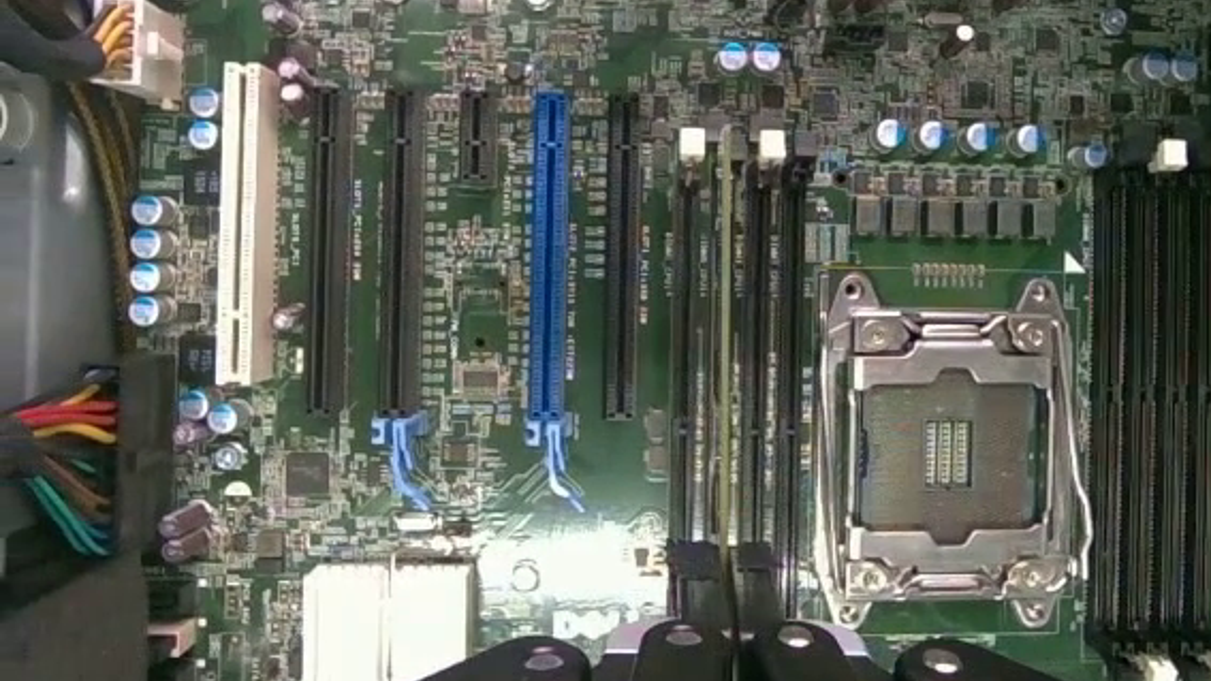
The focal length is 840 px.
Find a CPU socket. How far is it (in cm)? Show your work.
Pixel: (947, 466)
Edge pixels: (951, 597), (954, 309)
Size in pixels = √((954 - 951)² + (597 - 309)²) = 288 px
Real size ≈ 8.4 cm
Depth = focal length · real size / size in pixels = 840 · 8.4 / 288 = 24.5 cm
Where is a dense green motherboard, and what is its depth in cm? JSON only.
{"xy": [947, 227], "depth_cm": 24.4}
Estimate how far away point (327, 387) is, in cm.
23.3
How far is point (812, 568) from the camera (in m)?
0.24
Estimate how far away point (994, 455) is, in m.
0.25
